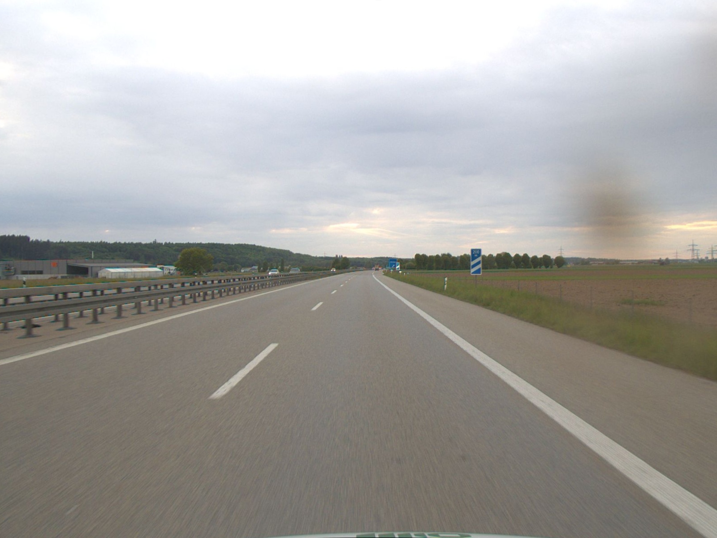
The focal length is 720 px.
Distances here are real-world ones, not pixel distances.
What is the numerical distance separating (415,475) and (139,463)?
218 centimetres

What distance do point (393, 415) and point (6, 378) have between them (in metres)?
5.68

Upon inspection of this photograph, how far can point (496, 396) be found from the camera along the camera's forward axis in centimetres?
882

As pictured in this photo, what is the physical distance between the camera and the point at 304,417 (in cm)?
755

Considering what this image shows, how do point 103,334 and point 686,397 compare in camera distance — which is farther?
point 103,334

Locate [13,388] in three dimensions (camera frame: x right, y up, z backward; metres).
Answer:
(-4.34, -1.44, -9.21)

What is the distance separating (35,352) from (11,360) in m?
1.12

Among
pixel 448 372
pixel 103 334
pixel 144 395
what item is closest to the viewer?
pixel 144 395

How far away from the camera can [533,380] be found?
10.2 meters

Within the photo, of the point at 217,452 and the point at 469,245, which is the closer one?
the point at 217,452

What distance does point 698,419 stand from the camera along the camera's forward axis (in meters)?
7.56

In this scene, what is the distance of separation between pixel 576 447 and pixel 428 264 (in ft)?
123

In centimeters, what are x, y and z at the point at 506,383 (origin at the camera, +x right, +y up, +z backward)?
(201, -149, -980)

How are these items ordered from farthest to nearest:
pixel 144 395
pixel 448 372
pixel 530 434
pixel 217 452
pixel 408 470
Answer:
pixel 448 372
pixel 144 395
pixel 530 434
pixel 217 452
pixel 408 470

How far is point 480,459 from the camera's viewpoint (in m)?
5.90

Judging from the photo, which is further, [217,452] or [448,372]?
[448,372]

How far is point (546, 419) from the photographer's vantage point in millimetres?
7445

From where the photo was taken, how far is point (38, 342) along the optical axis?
48.8 feet

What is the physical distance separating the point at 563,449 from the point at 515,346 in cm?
858

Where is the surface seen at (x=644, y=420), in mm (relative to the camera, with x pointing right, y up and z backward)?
(2985, -1512, -7505)

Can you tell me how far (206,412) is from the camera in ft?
25.6

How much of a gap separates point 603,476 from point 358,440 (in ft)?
7.12

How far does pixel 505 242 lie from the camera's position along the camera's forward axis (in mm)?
43439
